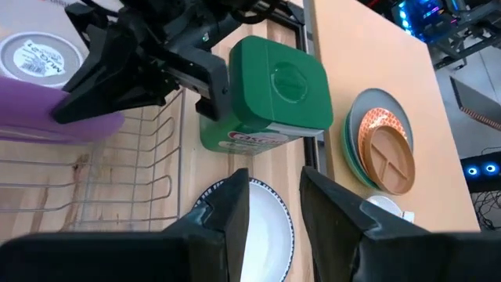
Operator: Forward distance along the approach axis, fingertips to the purple plate at (28, 100) in cm?
Robot: Approximately 8.1 cm
Operator: how far left-right is the purple plate at (28, 100) relative to the hand
[cm]
Robot: 16.7 cm to the left
Operator: Vertically, in the tool's frame, how far is it from the tool tip's line to the white plate at (268, 254) in cm?
Robot: 30.4 cm down
Operator: How much more forward travel do the fingers need to be level with the white plate at (268, 254) in cm?
Robot: Approximately 26.9 cm
Operator: In the wrist camera image, does the gripper need to move up or down to point straight at the purple plate at (28, 100)?
Robot: Up
